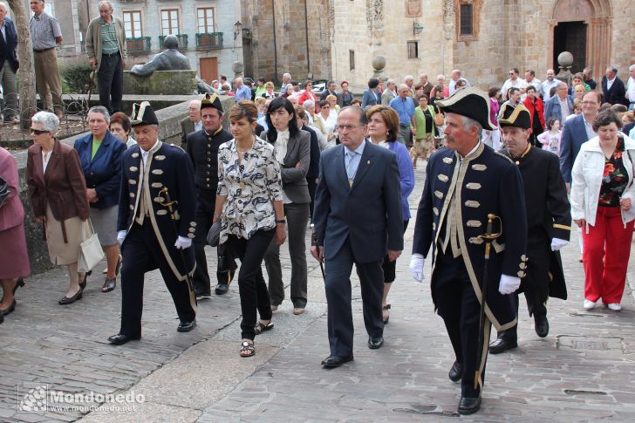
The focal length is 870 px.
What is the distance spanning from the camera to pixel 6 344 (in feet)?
24.3

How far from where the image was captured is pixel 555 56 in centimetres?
4244

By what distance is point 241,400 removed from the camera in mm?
6285

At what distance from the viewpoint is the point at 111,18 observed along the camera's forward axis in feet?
45.4

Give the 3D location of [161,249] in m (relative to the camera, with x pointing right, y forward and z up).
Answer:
(-1.35, 7.60, -0.33)

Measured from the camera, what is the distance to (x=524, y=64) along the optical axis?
4009cm

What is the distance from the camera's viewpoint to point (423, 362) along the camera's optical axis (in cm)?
702

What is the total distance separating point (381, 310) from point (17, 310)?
359cm

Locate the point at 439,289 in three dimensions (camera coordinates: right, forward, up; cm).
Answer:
(85, 611, -54)

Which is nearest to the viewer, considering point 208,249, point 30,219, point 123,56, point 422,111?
point 30,219

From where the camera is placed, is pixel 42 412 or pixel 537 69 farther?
pixel 537 69

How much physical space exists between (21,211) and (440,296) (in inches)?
174

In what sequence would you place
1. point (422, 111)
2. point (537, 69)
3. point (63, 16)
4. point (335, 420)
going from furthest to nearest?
1. point (63, 16)
2. point (537, 69)
3. point (422, 111)
4. point (335, 420)

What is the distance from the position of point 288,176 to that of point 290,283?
1509 millimetres

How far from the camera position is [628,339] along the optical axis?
7629 millimetres

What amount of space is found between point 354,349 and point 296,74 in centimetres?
4660

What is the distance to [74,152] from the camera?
28.5ft

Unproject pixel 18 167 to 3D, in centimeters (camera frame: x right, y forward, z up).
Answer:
(-330, 966, 48)

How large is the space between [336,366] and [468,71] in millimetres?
34831

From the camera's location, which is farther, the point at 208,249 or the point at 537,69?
the point at 537,69

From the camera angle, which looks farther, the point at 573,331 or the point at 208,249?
the point at 208,249

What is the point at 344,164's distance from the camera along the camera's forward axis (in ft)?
23.1

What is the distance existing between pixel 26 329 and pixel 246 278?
2.18m
